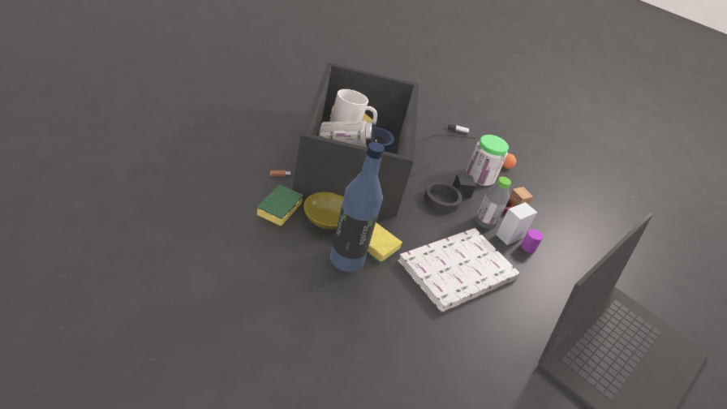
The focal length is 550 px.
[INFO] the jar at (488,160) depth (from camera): 1.47 m
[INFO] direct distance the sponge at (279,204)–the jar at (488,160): 0.57 m
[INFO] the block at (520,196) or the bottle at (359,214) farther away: The block
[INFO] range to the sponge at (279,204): 1.26 m
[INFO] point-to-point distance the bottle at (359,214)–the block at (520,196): 0.56 m
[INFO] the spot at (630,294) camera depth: 1.31 m
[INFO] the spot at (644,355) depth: 1.16 m
